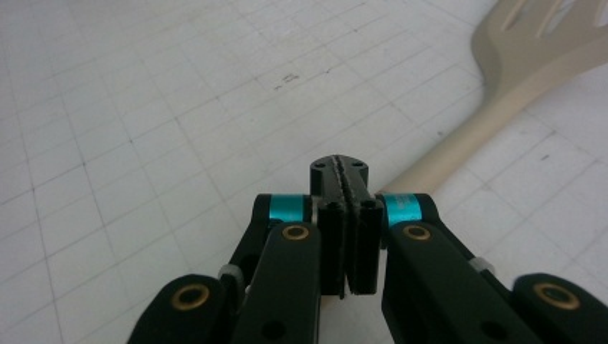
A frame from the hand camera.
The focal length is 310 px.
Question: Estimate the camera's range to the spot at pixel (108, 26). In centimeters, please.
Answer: 21.2 centimeters

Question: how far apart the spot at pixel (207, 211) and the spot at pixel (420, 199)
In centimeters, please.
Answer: 9.0 centimeters

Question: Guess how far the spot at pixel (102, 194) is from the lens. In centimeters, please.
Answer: 14.1 centimeters

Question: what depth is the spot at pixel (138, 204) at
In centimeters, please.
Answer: 13.6 centimeters

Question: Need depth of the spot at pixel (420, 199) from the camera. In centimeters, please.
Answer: 7.7 centimeters

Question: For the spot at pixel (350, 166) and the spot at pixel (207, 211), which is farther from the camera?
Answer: The spot at pixel (207, 211)

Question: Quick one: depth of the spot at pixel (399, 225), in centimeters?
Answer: 6.9 centimeters

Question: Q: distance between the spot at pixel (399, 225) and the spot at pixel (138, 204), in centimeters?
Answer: 11.6 centimeters

